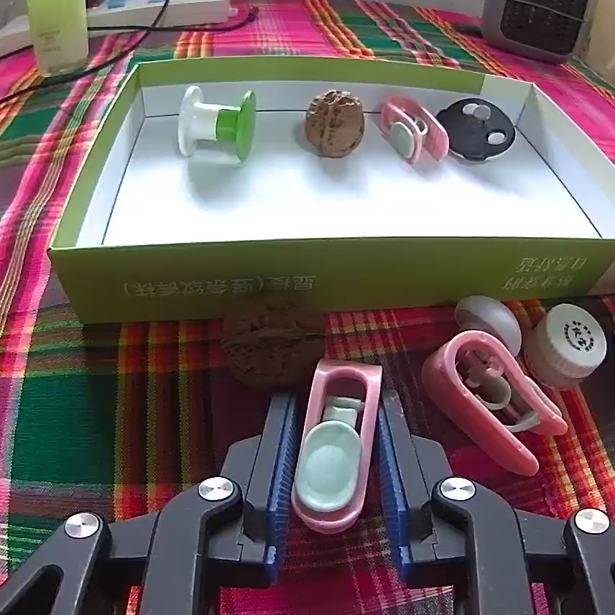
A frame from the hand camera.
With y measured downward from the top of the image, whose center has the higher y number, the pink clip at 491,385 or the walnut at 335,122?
The pink clip

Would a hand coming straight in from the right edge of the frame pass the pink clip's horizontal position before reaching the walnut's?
Yes

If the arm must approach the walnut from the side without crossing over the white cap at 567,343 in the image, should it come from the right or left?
Left

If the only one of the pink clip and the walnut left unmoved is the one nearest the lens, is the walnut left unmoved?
No

